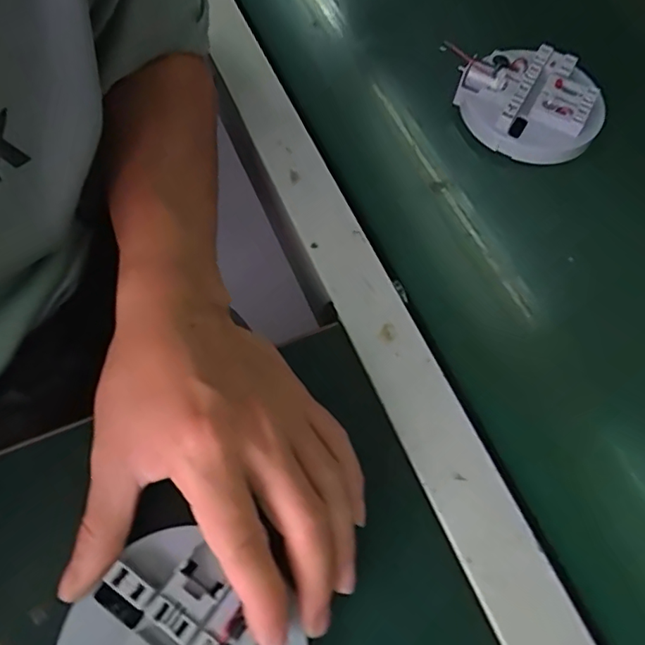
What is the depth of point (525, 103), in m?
0.36
